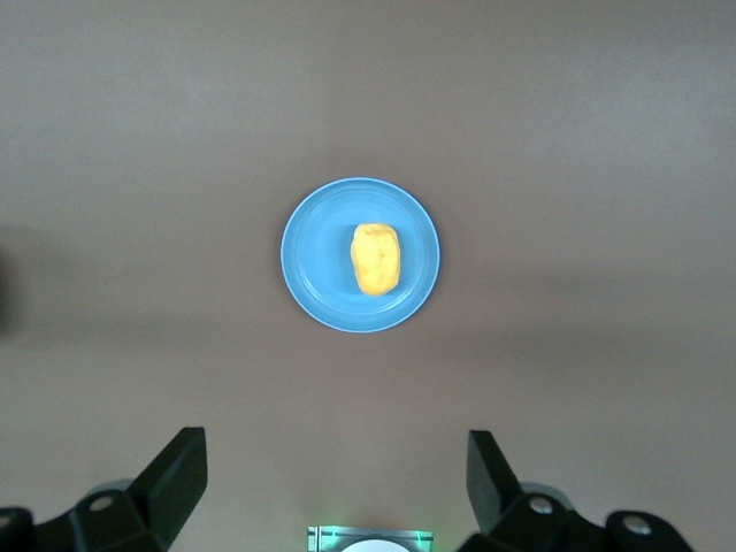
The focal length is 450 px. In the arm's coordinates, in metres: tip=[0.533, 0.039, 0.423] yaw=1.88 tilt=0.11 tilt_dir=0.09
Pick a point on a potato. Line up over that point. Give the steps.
Potato: at (374, 247)
Spot straight below the gripper: (366, 257)
Gap right in the picture ≈ 0.010 m
Gap up in the picture ≈ 0.012 m
Picture right, in the arm's axes = (cos(yaw), sin(yaw)) = (cos(1.88), sin(1.88)) = (-0.304, 0.953)
Picture up, in the arm's axes = (-sin(yaw), cos(yaw)) = (-0.953, -0.304)
Move = gap right * picture right + gap up * picture up = 0.010 * (-0.304, 0.953) + 0.012 * (-0.953, -0.304) = (-0.014, 0.006) m
Goal = tip + move = (0.533, 0.039) + (-0.014, 0.006) = (0.519, 0.045) m
Length of the move = sqrt((-0.014)^2 + 0.006^2) = 0.015 m
Lined up to begin with (within 0.02 m)? 0.015 < 0.02, so yes
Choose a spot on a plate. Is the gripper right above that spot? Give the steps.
Plate: at (317, 269)
Spot straight below the gripper: (366, 257)
Gap right in the picture ≈ -0.063 m
Gap up in the picture ≈ -0.024 m
Picture right, in the arm's axes = (cos(yaw), sin(yaw)) = (cos(1.88), sin(1.88)) = (-0.304, 0.953)
Picture up, in the arm's axes = (-sin(yaw), cos(yaw)) = (-0.953, -0.304)
Move = gap right * picture right + gap up * picture up = -0.063 * (-0.304, 0.953) + (-0.024) * (-0.953, -0.304) = (0.042, -0.053) m
Goal = tip + move = (0.533, 0.039) + (0.042, -0.053) = (0.575, -0.014) m
Length of the move = sqrt(0.042^2 + (-0.053)^2) = 0.068 m
Lined up (within 0.02 m)? 0.068 >= 0.02, so no
